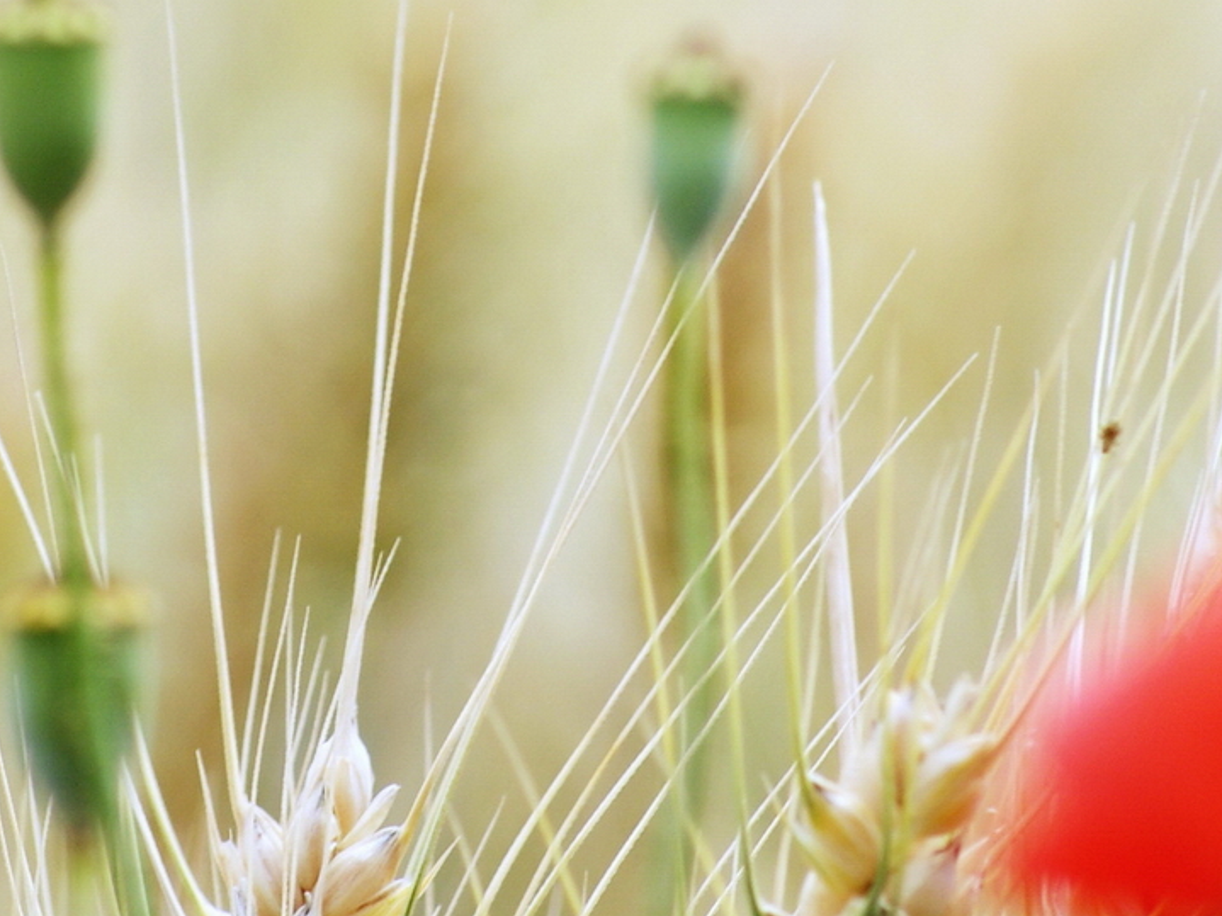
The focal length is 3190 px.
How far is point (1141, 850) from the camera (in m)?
0.19
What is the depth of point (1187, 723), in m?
0.20
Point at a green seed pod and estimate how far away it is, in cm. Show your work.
Pixel: (80, 694)
Edges: (70, 592), (82, 833)
Span in the image = sqrt((82 - 70)^2 + (833 - 592)^2) = 241 px
True span ≈ 1.9 cm
Depth = focal length * true span / span in the image = 3190 * 1.9 / 241 = 25.1 cm
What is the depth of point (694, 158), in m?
0.32
